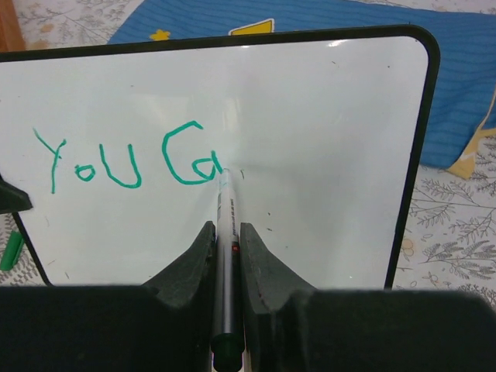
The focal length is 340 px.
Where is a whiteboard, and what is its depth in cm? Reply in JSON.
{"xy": [297, 102], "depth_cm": 19.5}
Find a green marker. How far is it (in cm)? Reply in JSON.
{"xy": [8, 259], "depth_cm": 34.7}
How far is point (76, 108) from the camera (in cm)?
21.7
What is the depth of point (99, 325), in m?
0.032
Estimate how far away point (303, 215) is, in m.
0.231
